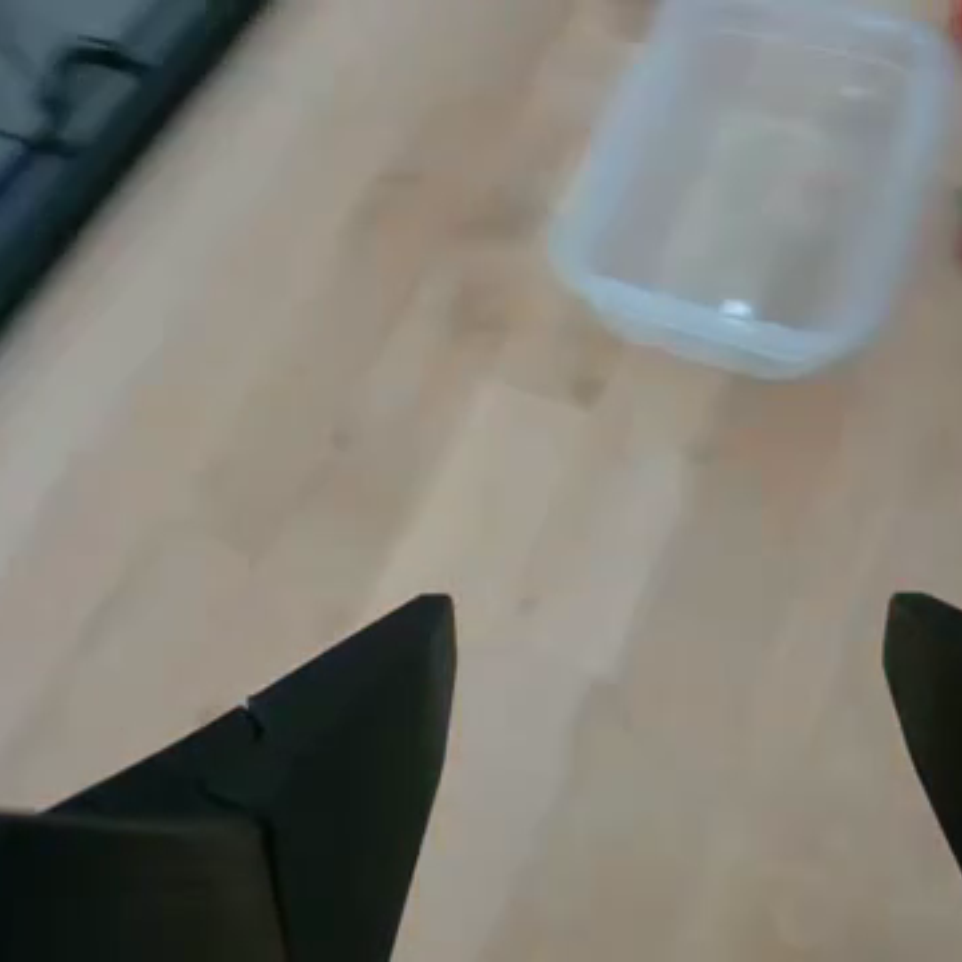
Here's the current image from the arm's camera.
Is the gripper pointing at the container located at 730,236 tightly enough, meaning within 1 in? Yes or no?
No
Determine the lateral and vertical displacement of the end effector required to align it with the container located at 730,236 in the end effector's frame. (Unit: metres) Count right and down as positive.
0.047, -0.030
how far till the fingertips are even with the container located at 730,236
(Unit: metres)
0.297
